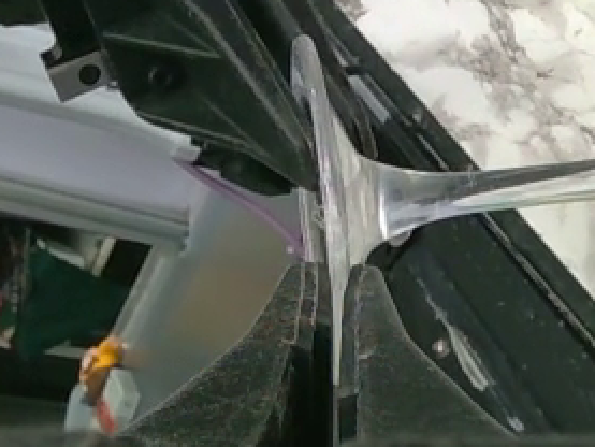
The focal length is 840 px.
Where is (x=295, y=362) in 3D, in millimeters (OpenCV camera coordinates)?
(0, 15, 95)

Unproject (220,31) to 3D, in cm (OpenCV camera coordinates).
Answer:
(-1.6, -4.2, 18.2)

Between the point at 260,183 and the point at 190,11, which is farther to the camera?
the point at 260,183

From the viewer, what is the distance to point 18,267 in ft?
8.660

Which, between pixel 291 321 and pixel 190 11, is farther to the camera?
pixel 190 11

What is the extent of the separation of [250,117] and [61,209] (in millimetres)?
751

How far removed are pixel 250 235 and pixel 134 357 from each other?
290 millimetres

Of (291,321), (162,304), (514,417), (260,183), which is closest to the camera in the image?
(291,321)

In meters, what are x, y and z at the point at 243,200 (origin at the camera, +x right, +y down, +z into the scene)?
(-0.052, -0.023, 0.842)

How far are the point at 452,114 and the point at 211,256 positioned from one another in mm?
390

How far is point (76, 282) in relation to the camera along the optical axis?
2571 mm

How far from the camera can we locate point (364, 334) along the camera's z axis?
10.3 cm

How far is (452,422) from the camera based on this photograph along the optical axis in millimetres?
77

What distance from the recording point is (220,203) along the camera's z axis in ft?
3.040

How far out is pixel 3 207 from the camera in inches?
34.88

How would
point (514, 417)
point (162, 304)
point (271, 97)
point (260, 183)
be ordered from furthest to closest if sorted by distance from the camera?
1. point (162, 304)
2. point (260, 183)
3. point (514, 417)
4. point (271, 97)

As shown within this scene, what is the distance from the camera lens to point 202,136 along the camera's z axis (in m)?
0.213

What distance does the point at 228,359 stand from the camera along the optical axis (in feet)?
0.325

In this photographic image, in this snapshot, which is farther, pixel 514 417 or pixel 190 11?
pixel 514 417

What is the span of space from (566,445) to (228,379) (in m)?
0.063

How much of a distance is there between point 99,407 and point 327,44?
93.0cm

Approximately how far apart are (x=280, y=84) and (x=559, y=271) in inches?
13.51

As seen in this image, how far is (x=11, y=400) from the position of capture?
2.870 metres
